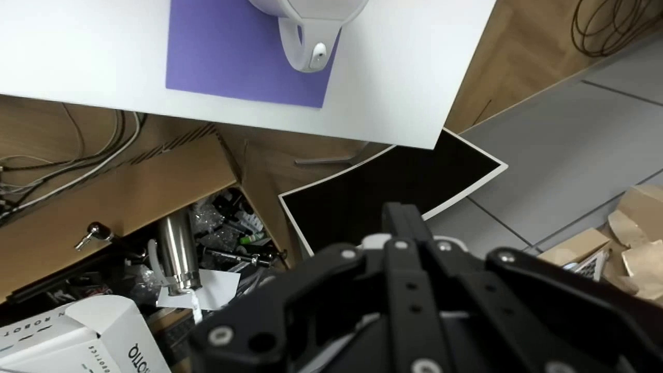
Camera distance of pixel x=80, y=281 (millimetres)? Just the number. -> 933
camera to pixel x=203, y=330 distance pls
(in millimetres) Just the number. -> 86
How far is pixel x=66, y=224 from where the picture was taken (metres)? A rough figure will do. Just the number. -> 0.99
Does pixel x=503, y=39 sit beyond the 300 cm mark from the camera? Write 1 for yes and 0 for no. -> 0
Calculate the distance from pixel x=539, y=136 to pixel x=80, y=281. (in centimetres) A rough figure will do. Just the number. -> 171
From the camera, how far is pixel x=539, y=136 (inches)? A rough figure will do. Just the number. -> 63
